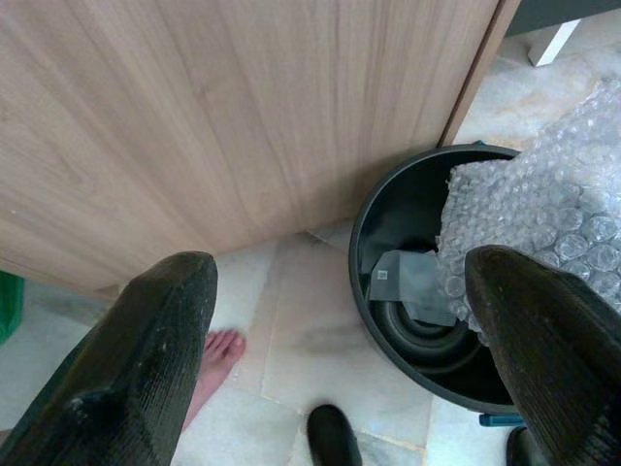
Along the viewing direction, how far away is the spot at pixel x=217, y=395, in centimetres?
61.2cm
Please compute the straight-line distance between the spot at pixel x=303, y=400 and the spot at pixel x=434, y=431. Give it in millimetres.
201mm
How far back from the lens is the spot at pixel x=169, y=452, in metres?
0.074m
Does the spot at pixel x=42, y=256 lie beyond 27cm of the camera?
yes
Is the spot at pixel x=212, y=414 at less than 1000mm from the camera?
yes
